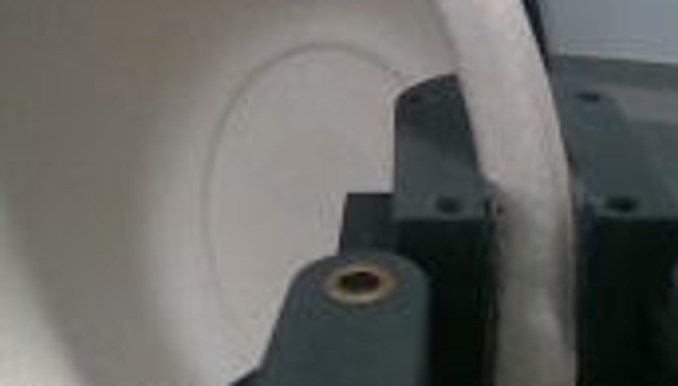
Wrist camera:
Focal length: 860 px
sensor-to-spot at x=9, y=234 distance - 8 inches
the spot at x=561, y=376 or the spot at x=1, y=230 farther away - the spot at x=1, y=230
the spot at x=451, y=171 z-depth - 3 inches
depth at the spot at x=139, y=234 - 8 inches
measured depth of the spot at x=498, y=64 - 3 inches
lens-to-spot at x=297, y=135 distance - 7 inches
